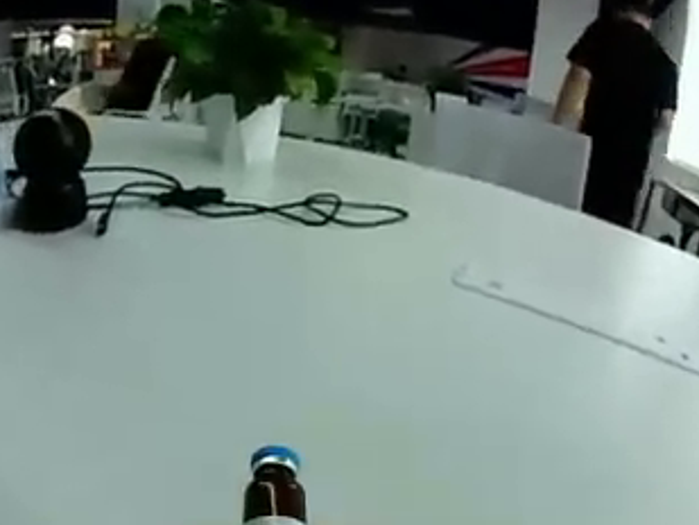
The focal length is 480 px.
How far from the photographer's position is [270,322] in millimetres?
358

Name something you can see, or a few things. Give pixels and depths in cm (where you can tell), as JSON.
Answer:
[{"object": "person", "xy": [618, 96]}, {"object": "potted plant", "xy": [247, 62], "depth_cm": 72.7}, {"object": "white tabletop", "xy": [451, 412], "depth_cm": 28.9}]

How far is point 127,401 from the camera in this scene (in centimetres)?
24.8

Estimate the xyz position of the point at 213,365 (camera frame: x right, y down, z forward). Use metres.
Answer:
(-0.088, 0.067, 0.296)

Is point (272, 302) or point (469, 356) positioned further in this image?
point (272, 302)

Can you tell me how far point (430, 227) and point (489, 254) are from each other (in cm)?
9.6

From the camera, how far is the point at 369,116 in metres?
3.878

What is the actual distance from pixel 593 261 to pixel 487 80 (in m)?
5.286

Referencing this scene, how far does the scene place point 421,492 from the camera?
225 millimetres

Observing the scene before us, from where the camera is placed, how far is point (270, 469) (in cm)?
11.3

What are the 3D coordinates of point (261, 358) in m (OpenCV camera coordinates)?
(-0.059, 0.065, 0.313)

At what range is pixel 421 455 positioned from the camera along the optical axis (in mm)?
250

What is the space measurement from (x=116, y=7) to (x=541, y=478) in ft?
21.961

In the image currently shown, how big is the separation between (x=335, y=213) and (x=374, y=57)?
5.409 m

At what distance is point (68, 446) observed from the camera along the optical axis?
0.673ft

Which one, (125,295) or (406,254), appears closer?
(125,295)

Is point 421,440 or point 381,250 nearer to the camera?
point 421,440

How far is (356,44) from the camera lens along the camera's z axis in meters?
5.406
